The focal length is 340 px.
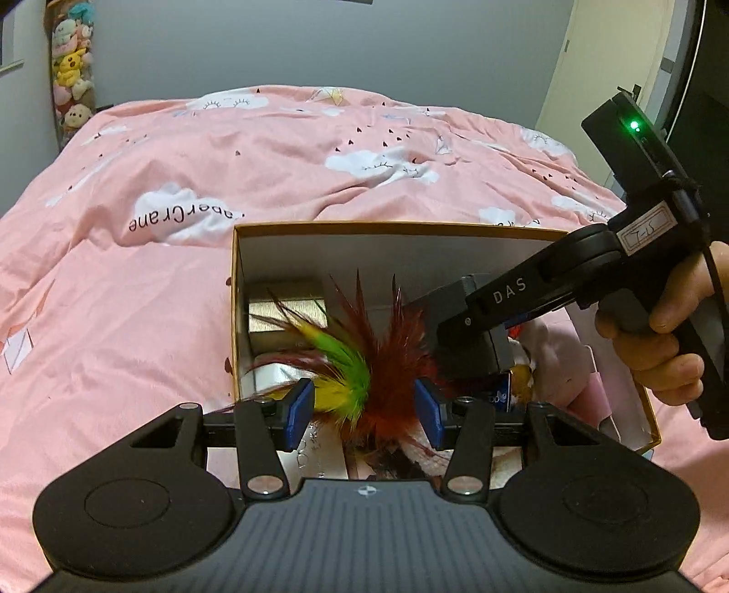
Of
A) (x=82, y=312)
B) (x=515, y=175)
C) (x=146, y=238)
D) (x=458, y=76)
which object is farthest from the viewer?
(x=458, y=76)

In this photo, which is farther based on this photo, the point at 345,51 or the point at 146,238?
the point at 345,51

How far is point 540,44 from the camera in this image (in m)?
1.606

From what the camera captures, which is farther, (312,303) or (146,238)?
(146,238)

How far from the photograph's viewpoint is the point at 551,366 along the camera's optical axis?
23.4 cm

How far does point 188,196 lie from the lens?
390mm

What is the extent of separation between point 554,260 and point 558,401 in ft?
0.512

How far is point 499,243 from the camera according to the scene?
0.898 feet

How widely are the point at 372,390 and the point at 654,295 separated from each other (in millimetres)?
170

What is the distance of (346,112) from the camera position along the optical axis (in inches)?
30.08

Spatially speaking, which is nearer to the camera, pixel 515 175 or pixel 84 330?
pixel 84 330

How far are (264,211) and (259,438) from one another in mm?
391

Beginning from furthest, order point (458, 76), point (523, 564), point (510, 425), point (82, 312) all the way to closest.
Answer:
point (458, 76) → point (82, 312) → point (510, 425) → point (523, 564)

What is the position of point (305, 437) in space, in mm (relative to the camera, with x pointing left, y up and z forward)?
(44, -93, 225)

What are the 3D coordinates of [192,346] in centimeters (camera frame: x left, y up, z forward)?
(12.2, -2.9, 21.5)

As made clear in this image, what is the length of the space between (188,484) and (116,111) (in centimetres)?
113.0

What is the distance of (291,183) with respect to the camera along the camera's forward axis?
0.458m

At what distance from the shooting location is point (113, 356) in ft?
0.613

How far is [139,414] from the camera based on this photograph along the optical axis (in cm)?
16.2

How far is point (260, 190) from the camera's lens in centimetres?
44.3

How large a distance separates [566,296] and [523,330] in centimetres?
11.4

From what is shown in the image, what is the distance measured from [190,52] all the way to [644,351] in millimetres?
2101

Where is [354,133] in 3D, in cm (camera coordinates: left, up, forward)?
(2.6, 34.7, 62.6)
